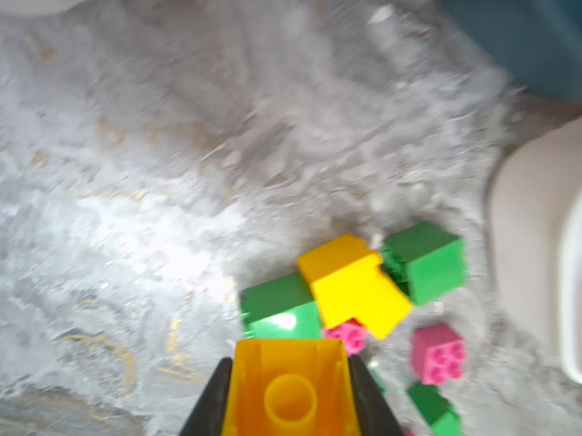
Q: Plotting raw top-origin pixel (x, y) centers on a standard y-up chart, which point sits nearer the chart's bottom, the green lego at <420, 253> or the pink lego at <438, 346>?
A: the green lego
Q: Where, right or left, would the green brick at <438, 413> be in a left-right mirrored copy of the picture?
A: left
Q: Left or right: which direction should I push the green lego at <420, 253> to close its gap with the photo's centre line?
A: left
